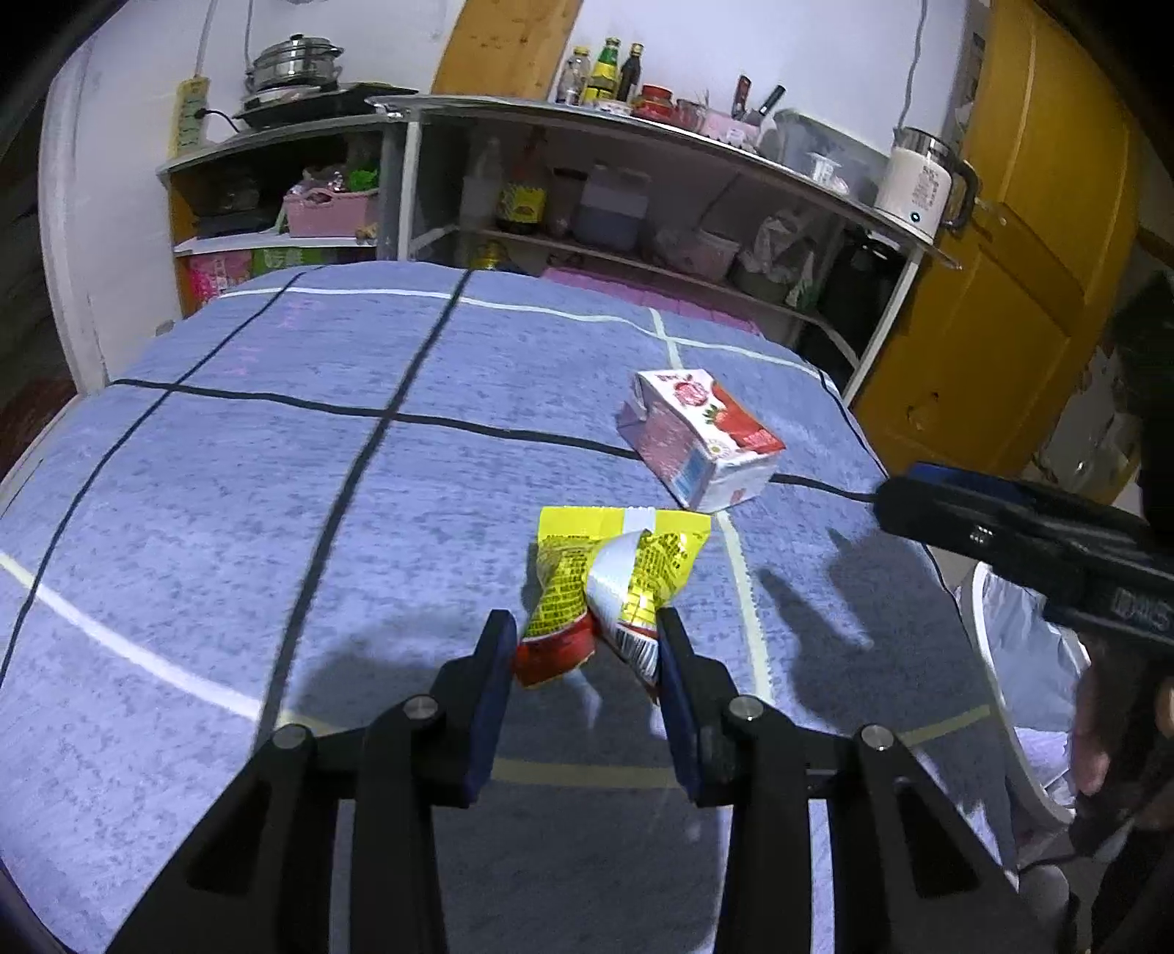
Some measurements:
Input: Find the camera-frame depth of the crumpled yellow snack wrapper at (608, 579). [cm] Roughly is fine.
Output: The crumpled yellow snack wrapper at (608, 579) sits about 11 centimeters away.
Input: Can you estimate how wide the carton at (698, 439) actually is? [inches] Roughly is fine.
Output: Best guess: 3 inches.
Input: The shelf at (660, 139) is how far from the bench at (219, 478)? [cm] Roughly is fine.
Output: My estimate is 85 centimeters.
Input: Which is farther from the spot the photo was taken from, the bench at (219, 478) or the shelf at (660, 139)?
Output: My answer is the shelf.
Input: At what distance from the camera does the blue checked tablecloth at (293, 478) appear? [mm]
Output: The blue checked tablecloth at (293, 478) sits about 171 millimeters away.
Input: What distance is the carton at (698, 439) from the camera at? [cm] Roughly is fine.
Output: 20 centimeters from the camera.
